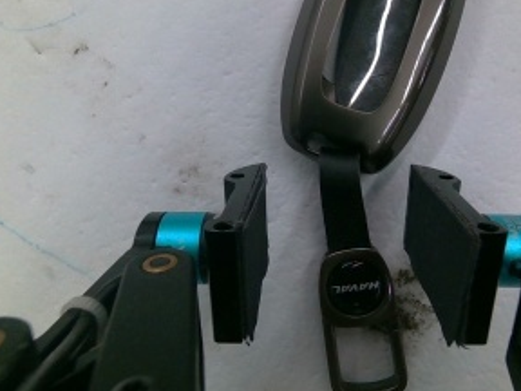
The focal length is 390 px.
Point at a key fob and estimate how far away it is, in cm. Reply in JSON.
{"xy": [378, 19], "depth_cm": 10.3}
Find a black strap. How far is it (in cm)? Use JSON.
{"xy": [346, 230], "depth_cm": 10.7}
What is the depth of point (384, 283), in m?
0.107
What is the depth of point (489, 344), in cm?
11.1
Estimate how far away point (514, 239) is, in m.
0.074
